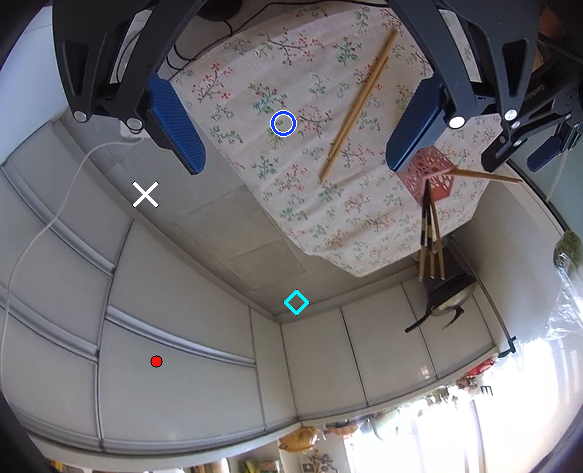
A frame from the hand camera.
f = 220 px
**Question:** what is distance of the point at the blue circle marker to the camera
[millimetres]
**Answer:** 294 millimetres

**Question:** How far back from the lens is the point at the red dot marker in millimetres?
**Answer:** 432 millimetres

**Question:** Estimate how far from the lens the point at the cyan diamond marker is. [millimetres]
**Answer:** 1355 millimetres

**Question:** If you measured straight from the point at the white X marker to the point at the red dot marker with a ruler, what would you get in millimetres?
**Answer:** 507 millimetres

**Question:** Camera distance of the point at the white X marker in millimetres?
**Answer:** 602 millimetres

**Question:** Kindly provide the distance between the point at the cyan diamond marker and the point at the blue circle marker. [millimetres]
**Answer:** 1215 millimetres

